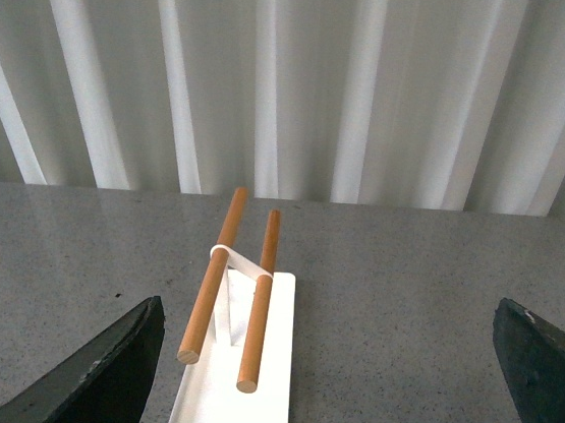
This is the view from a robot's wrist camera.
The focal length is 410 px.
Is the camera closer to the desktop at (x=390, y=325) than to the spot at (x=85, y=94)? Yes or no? Yes.
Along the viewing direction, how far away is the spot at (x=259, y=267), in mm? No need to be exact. Approximately 384 millimetres.
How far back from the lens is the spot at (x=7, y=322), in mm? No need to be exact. Approximately 461 millimetres.
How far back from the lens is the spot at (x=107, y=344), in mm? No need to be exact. Approximately 78 millimetres.
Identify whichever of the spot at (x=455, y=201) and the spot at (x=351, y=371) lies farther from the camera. The spot at (x=455, y=201).
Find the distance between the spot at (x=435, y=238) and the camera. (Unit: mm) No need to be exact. Approximately 650 millimetres.
